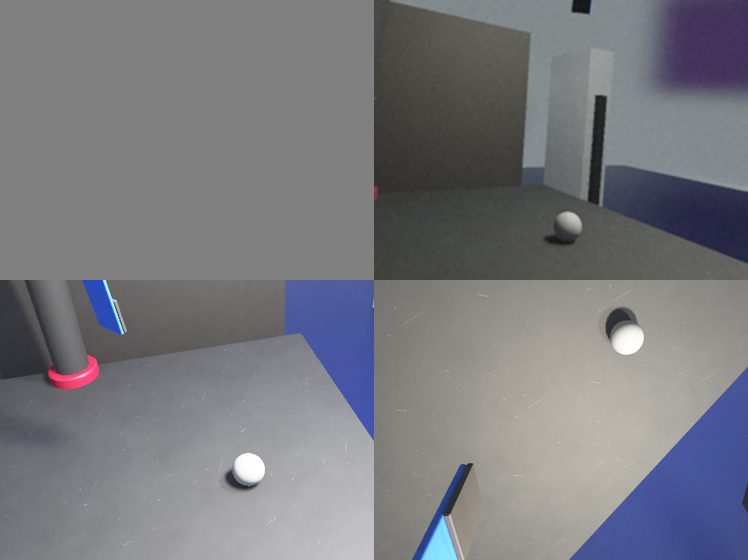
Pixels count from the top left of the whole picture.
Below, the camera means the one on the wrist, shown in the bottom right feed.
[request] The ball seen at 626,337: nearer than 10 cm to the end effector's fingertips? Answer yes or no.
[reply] no
